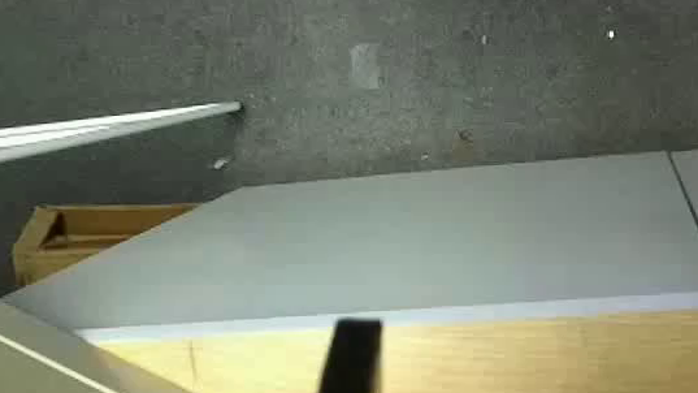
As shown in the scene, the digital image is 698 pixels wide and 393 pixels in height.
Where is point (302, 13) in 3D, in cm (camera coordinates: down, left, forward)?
(-22.8, 5.6, 123.7)

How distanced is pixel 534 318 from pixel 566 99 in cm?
75.6

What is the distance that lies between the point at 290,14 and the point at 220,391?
82.2 centimetres

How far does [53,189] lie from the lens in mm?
1388

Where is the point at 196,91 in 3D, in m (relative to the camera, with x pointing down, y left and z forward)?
(-0.135, 0.197, 1.298)

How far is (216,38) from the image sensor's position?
1.28 metres

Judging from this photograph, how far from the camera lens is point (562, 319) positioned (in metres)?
0.43

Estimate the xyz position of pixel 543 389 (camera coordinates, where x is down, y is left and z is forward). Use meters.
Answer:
(0.091, -0.092, 0.437)

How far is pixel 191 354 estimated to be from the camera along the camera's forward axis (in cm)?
49.3

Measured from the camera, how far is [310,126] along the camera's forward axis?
125.8 centimetres

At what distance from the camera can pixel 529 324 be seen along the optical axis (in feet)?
1.45

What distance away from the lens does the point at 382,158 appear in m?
1.24

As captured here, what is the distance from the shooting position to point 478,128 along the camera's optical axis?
1192mm

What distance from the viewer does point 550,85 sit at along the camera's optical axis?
1.16 metres
